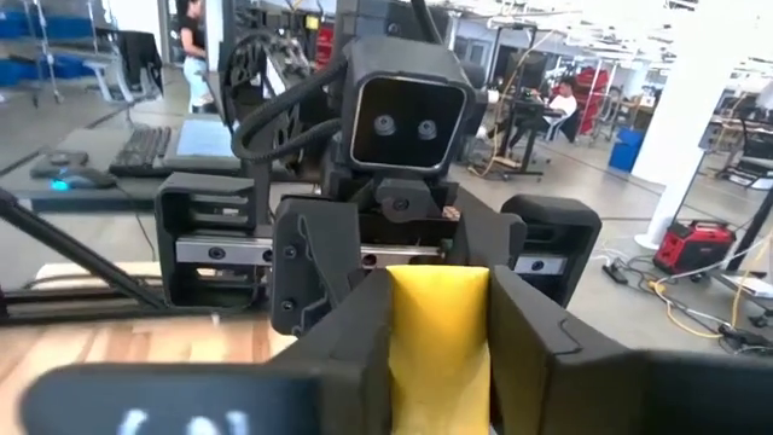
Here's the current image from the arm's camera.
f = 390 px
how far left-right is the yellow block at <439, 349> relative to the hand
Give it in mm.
right 2
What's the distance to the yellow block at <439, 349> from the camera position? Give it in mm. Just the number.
96
